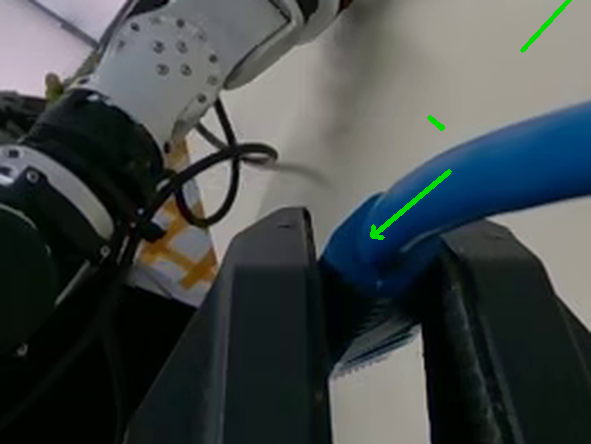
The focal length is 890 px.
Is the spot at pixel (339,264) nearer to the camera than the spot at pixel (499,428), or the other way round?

The spot at pixel (499,428)

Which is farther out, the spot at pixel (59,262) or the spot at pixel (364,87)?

The spot at pixel (364,87)

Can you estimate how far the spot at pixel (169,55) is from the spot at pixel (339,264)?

34.2 centimetres

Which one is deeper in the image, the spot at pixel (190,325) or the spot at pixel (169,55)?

The spot at pixel (169,55)

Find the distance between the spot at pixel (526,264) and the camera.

7.8 centimetres

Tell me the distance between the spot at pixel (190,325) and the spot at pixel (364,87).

41.0 centimetres

